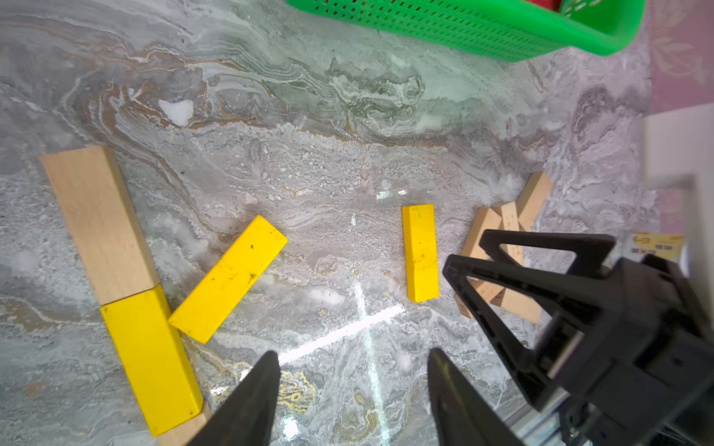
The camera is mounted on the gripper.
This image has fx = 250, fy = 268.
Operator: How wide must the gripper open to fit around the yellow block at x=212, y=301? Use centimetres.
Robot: 2.9cm.
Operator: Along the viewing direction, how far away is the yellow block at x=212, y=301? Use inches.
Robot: 7.0in.
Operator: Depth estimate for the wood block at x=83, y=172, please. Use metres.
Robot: 0.151m.
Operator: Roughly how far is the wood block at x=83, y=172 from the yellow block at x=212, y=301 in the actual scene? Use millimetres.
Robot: 106mm.
